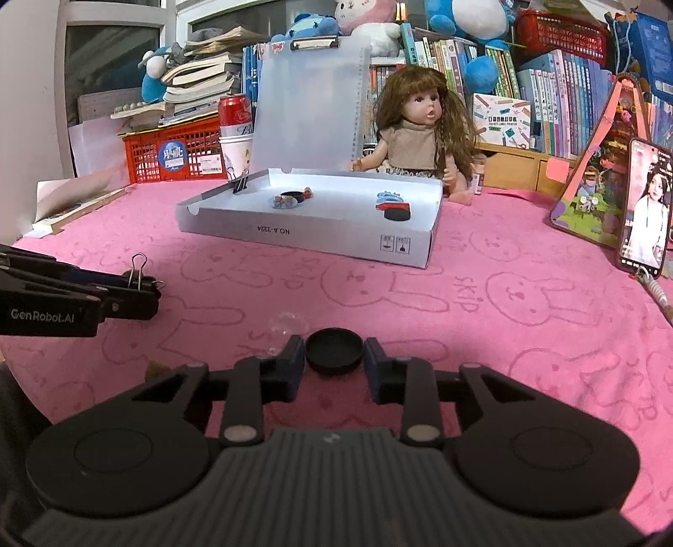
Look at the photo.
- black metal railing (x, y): not found
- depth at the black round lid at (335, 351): 6.2 inches
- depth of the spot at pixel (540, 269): 10.5 inches
